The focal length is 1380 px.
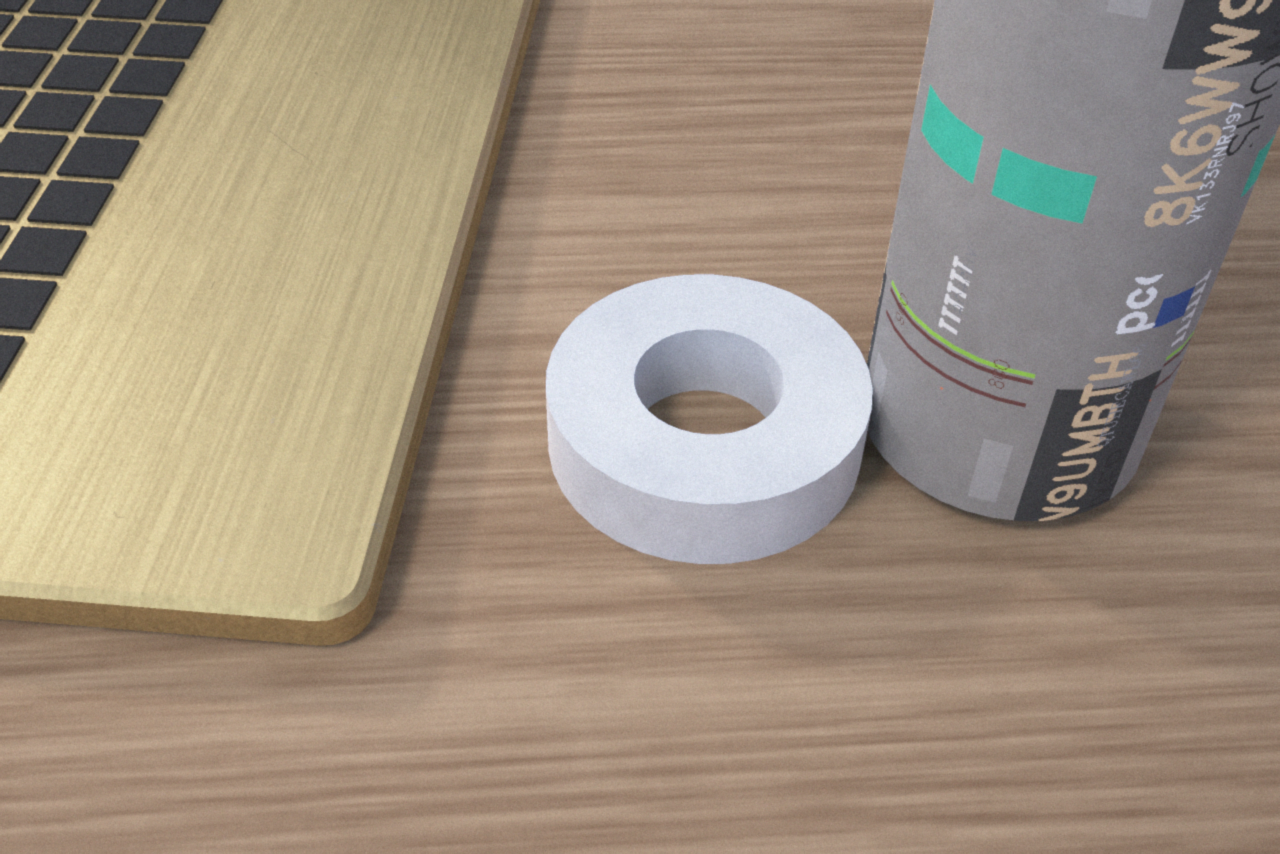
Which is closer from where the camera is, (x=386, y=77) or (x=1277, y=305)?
(x=1277, y=305)

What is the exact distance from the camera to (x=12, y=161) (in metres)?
0.35

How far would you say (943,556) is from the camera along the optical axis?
28.6cm

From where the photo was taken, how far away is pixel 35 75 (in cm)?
38.1

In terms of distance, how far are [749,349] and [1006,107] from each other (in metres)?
0.10

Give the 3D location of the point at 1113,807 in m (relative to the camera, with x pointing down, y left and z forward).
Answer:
(0.068, -0.085, 0.248)

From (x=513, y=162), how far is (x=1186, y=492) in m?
0.19

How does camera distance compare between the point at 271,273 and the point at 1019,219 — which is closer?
the point at 1019,219

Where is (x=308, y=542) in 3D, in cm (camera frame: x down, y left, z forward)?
(2.3, 6.5, 27.1)

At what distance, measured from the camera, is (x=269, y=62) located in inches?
15.34

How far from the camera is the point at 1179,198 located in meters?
0.23

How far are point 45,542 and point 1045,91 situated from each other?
0.663 ft

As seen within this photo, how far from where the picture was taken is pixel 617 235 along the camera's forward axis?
0.36 m

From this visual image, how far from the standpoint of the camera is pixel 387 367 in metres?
0.30

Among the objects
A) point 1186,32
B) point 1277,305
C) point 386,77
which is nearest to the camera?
point 1186,32

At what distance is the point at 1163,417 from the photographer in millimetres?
315

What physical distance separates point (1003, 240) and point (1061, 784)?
99mm

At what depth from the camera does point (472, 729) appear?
25.6cm

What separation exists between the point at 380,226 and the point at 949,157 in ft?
0.51

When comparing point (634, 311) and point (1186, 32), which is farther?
point (634, 311)

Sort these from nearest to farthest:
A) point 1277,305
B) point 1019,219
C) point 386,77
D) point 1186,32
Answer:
point 1186,32 < point 1019,219 < point 1277,305 < point 386,77

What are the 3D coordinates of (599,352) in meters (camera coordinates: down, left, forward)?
(-0.016, 0.009, 0.300)

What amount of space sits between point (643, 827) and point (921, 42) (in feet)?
0.91
